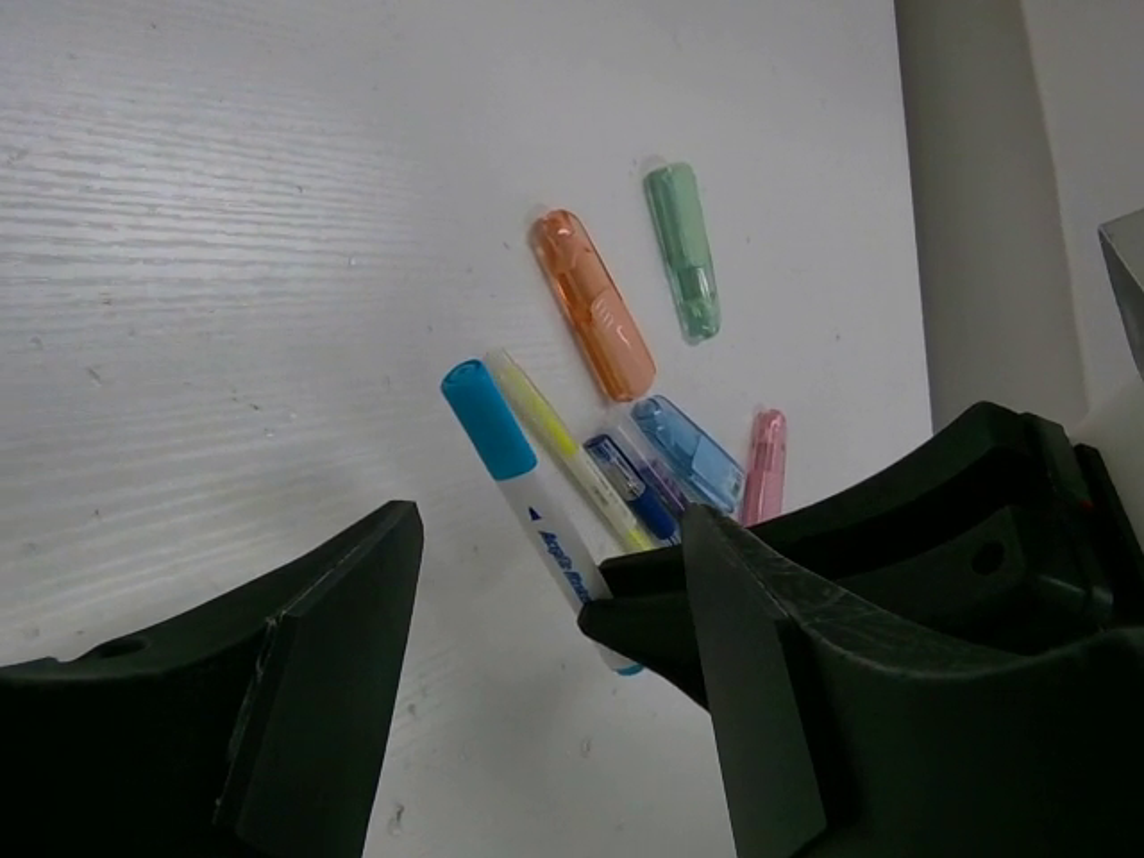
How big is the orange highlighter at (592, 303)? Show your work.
Physical size ≈ 8.5 cm
Endpoints: (547, 213), (639, 397)
Size in pixels = √((639 − 547)² + (397 − 213)²) = 206 px
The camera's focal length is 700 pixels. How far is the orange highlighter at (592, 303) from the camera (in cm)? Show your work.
Depth = focal length × physical size / size in pixels = 700 × 8.5 / 206 = 28.9 cm
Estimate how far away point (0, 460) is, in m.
0.157
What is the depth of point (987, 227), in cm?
62.2
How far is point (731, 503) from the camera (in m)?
0.354
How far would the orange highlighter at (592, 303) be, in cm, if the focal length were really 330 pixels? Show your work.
Depth = focal length × physical size / size in pixels = 330 × 8.5 / 206 = 13.6 cm
